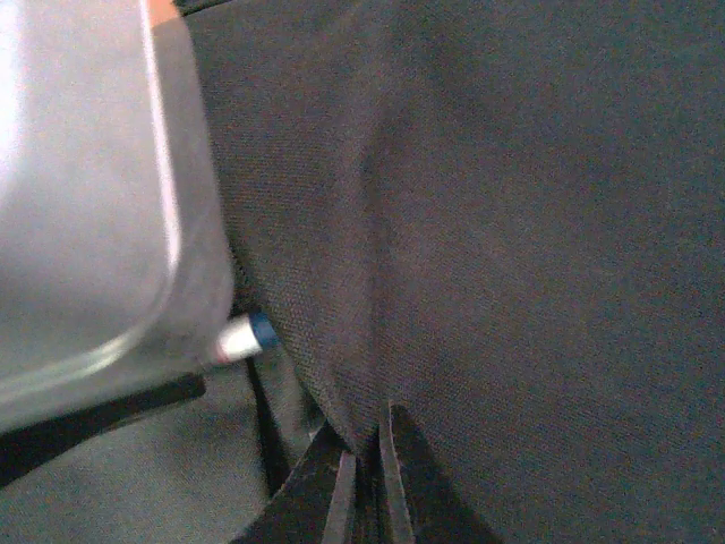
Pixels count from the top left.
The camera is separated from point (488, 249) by 14.7cm.
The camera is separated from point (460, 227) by 14.6cm.
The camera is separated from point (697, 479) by 13.4cm.
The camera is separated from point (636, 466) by 13.4cm.
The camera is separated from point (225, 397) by 14.3cm.
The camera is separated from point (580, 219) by 16.1cm.
